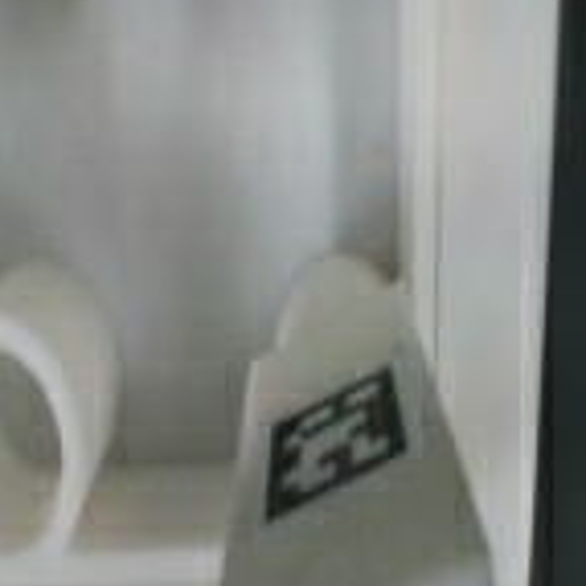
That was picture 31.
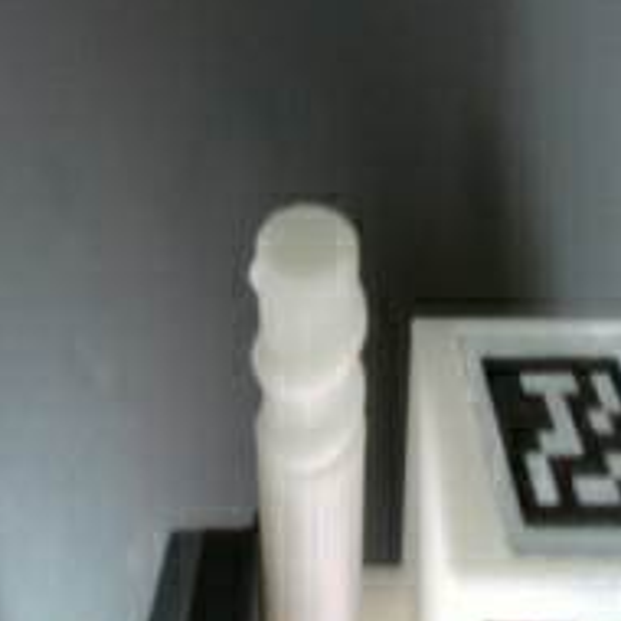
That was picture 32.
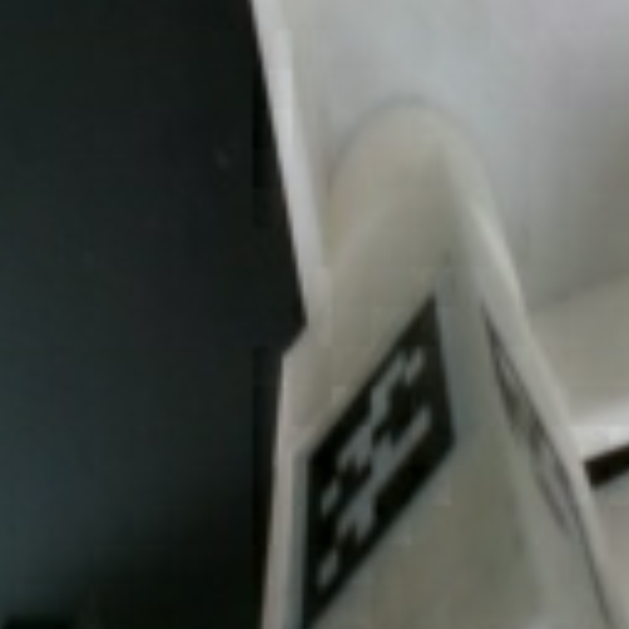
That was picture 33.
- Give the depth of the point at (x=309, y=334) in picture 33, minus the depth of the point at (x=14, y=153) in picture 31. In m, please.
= -0.029
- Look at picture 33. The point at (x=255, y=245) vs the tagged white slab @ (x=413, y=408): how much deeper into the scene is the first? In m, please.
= 0.060
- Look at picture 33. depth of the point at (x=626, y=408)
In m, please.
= 0.132
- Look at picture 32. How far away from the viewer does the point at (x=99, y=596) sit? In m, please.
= 0.153
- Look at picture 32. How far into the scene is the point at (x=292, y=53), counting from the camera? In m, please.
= 0.106
